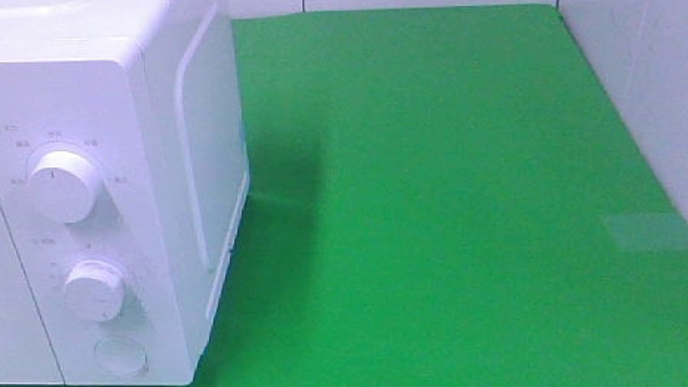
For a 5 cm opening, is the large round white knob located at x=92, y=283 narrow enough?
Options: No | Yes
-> Yes
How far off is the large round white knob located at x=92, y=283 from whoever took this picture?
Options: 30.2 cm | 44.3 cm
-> 44.3 cm
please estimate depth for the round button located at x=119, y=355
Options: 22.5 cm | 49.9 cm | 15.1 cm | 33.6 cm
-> 49.9 cm
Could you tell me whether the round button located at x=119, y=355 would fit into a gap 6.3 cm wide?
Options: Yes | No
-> Yes
